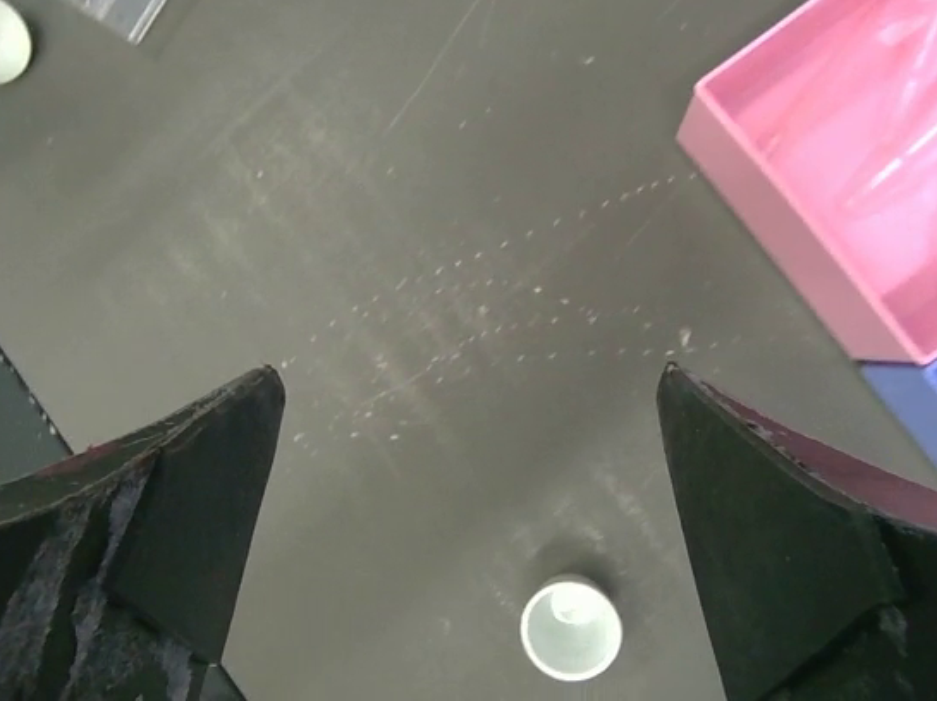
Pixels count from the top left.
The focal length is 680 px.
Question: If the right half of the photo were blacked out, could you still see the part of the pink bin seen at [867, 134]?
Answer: no

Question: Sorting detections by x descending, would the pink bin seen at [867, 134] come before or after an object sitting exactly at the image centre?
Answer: before

